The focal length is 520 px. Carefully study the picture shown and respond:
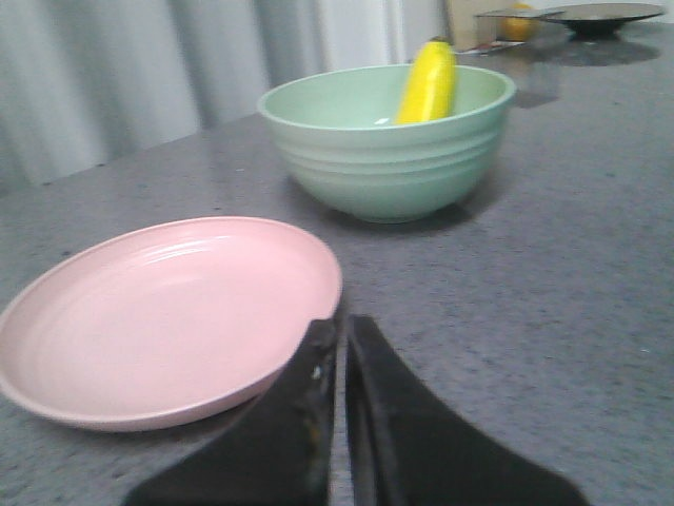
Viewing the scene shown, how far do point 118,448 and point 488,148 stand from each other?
28.8 centimetres

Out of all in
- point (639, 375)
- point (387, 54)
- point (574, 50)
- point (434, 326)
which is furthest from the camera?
point (574, 50)

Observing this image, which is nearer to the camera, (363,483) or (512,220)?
(363,483)

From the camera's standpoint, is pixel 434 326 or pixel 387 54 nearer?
pixel 434 326

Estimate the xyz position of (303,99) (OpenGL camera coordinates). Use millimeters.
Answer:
(-31, 119, -469)

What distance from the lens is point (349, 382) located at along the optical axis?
3.99 inches

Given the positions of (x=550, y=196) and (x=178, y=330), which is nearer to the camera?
(x=178, y=330)

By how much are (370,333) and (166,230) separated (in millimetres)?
322

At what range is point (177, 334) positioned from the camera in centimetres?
31.1

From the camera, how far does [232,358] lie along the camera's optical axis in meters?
0.288

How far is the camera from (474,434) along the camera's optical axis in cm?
6.8

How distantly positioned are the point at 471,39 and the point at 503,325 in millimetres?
845

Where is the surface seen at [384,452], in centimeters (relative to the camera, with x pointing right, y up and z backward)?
(0.6, -2.6, -6.2)

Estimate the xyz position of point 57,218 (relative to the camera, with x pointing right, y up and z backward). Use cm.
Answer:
(-25.4, 1.2, -47.4)

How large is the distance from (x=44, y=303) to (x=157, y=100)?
391 millimetres

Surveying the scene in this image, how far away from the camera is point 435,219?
0.422 m

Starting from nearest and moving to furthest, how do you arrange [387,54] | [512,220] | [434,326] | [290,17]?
[434,326]
[512,220]
[290,17]
[387,54]

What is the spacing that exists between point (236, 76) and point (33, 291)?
1.569 feet

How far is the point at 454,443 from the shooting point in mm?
65

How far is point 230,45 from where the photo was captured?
0.713 metres

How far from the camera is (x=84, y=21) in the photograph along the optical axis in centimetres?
57.6

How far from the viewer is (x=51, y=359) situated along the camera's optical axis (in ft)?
0.963

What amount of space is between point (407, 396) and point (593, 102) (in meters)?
0.705
